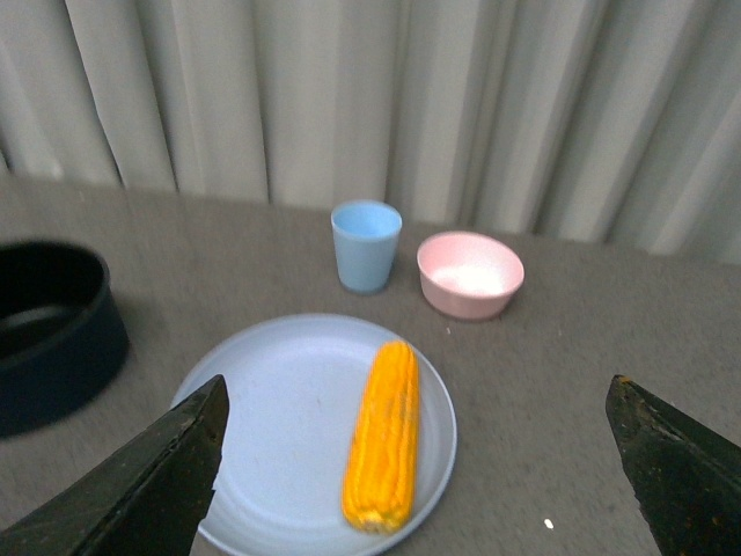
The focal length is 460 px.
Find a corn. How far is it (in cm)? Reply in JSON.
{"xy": [382, 434], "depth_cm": 33.0}
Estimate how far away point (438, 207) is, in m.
0.677
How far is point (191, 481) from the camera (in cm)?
8.3
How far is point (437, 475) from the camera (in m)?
0.340
